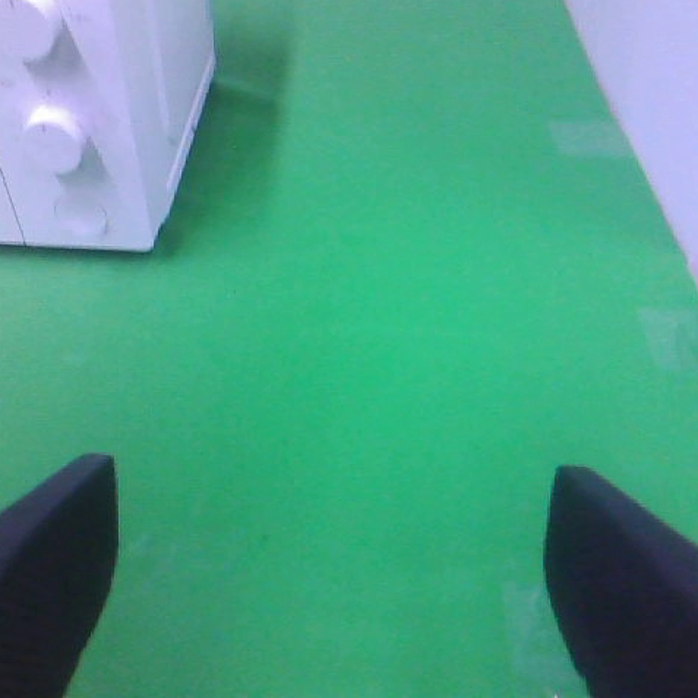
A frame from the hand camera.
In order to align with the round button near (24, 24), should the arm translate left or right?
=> Left.
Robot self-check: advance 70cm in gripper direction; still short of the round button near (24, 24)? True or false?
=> False.
